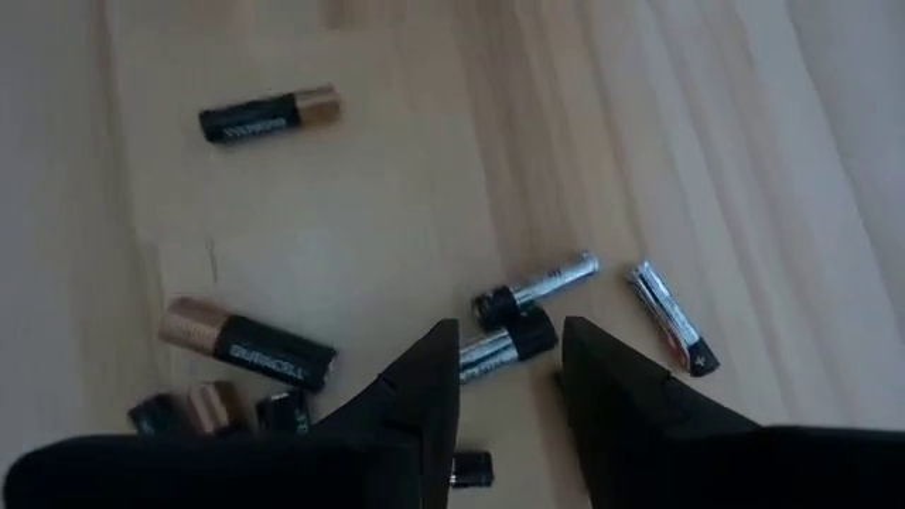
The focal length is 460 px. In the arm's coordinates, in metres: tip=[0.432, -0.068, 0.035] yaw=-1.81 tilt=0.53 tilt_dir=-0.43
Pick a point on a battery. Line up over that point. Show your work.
Battery: pixel (498, 306)
Where the gripper would land: (476, 334)
Error right in the picture ≈ 0.007 m
Error up in the picture ≈ 0.009 m
Picture right, in the arm's axes = (cos(yaw), sin(yaw)) = (cos(-1.81), sin(-1.81)) = (-0.237, -0.972)
Picture up, in the arm's axes = (-sin(yaw), cos(yaw)) = (0.972, -0.237)
Move = error right · picture right + error up · picture up = 0.007 · (-0.237, -0.972) + 0.009 · (0.972, -0.237) = (0.007, -0.009) m
New position = tip + move = (0.432, -0.068) + (0.007, -0.009) = (0.439, -0.077) m
Distance to move = √(0.007² + (-0.009)²) = 0.011 m
Lined up to begin with (within 0.02 m)? 0.011 < 0.02, so yes
